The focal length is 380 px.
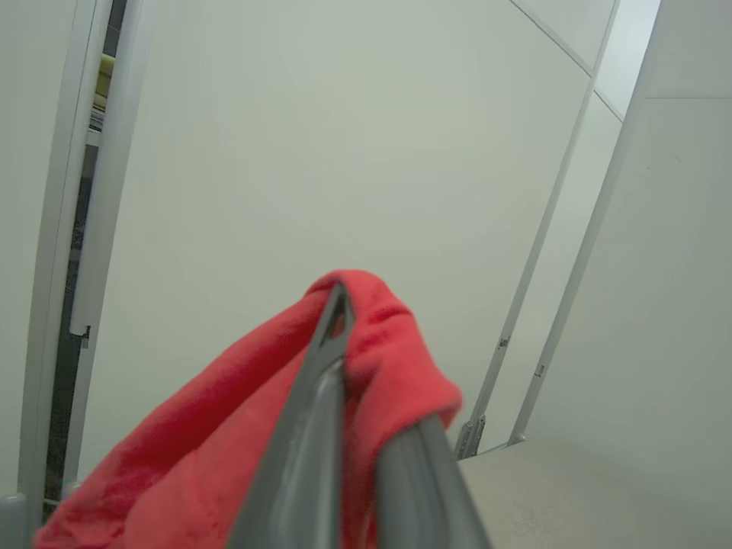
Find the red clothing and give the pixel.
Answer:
(196, 458)

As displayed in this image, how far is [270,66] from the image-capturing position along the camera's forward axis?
485 millimetres

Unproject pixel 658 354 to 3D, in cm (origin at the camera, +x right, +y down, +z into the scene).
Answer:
(64.1, 17.5, 80.4)

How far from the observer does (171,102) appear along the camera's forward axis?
1.442 feet

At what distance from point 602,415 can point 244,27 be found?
104.7 centimetres

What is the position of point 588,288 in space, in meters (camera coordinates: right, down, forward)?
(0.553, 0.035, 0.925)

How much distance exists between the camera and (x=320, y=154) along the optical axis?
56.5 centimetres

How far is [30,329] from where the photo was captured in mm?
431

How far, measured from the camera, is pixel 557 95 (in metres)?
0.838

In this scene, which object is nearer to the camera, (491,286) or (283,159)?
(283,159)

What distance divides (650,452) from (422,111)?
2.843ft

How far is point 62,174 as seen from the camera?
40.9cm

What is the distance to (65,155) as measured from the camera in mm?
405

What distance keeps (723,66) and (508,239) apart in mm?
571

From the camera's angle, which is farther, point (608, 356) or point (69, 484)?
point (608, 356)

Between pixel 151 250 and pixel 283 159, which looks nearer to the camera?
pixel 151 250

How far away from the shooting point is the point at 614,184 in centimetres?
90.5

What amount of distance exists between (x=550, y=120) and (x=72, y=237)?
93.7 cm
